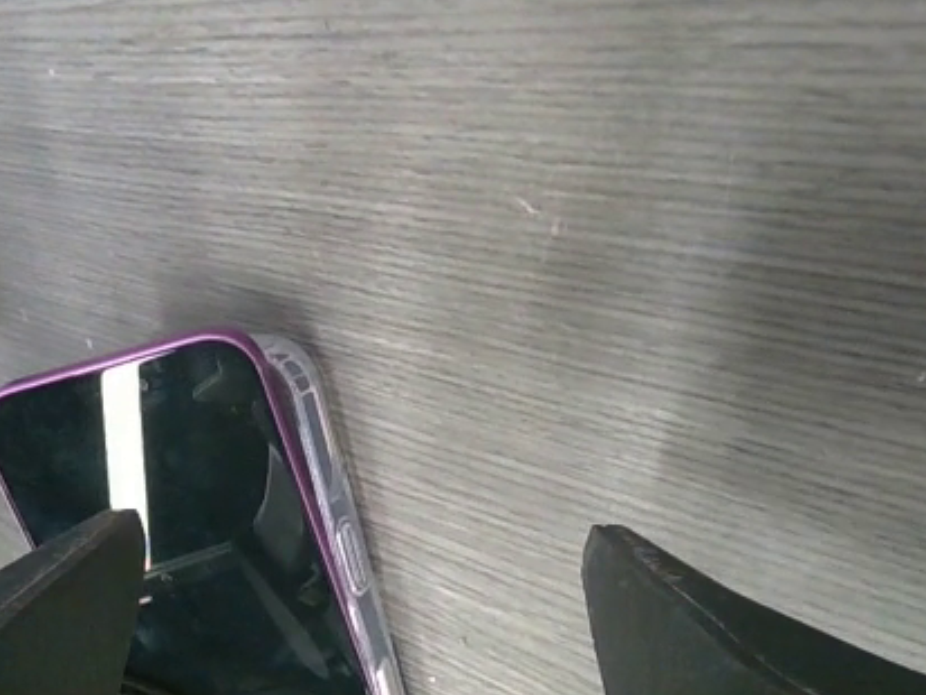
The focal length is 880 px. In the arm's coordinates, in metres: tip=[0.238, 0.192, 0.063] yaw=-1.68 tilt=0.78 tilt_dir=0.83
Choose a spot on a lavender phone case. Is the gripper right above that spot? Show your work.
Lavender phone case: pixel (285, 368)
Going straight down, the gripper lands at: (511, 441)
Error right in the picture ≈ -0.054 m
Error up in the picture ≈ 0.007 m
Picture right, in the arm's axes = (cos(yaw), sin(yaw)) = (cos(-1.68), sin(-1.68)) = (-0.109, -0.994)
Picture up, in the arm's axes = (-sin(yaw), cos(yaw)) = (0.994, -0.109)
Move = error right × picture right + error up × picture up = -0.054 × (-0.109, -0.994) + 0.007 × (0.994, -0.109) = (0.013, 0.053) m
Goal = tip + move = (0.238, 0.192) + (0.013, 0.053) = (0.251, 0.245) m
Length of the move = √(0.013² + 0.053²) = 0.055 m
Lined up (within 0.02 m)? 0.055 ≥ 0.02, so no
